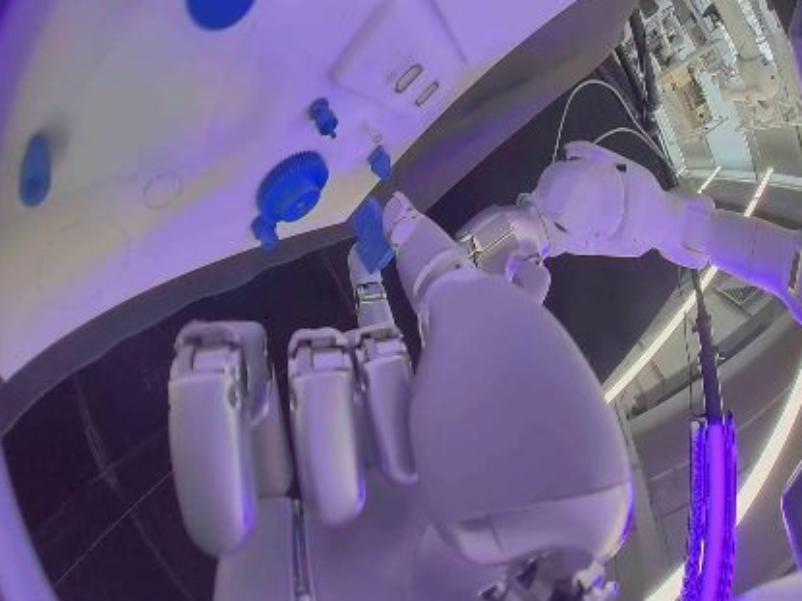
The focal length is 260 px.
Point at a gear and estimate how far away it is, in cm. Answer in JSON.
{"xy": [288, 188], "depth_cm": 16.6}
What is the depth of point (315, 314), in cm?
77.3
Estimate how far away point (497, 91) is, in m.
0.306
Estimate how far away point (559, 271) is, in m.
1.040
